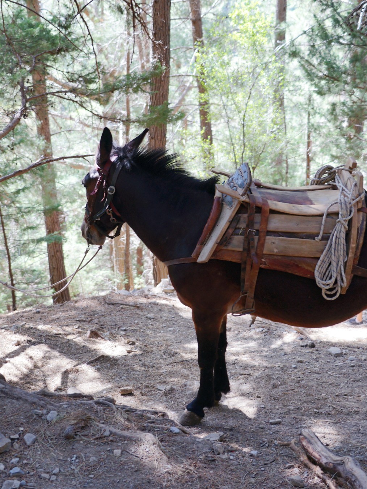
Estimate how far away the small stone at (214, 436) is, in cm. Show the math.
Edge pixels: (202, 437), (223, 436)
Actual size ≈ 14.4 cm
Size in the image = √((223 − 202)² + (437 − 436)²) = 21 px
Focal length ≈ 440 px
Depth = focal length × actual size / size in the image = 440 × 14.4 / 21 = 301.7 cm
